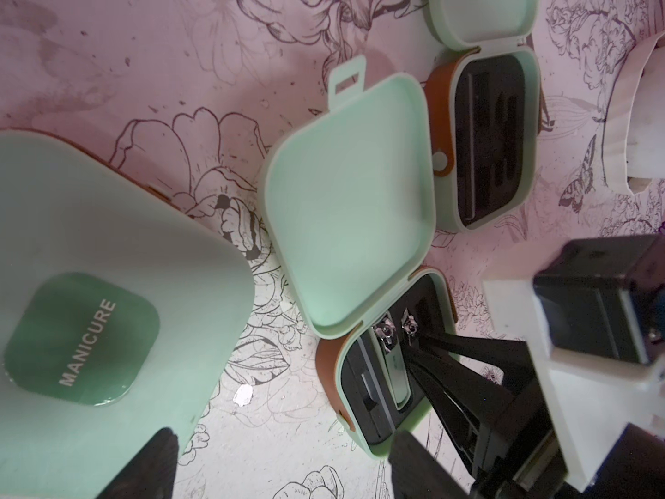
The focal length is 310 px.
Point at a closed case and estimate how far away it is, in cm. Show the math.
Position in the image: (3, 231)
Opposite edges: (43, 498), (65, 143)
Apparent size = sqrt((65 - 43)**2 + (498 - 143)**2) = 356 px
Physical size ~ 11.2 cm
Distance = focal length * physical size / apparent size = 310 * 11.2 / 356 = 9.8 cm
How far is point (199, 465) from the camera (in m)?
0.17
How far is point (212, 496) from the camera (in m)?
0.17
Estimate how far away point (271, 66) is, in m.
0.15
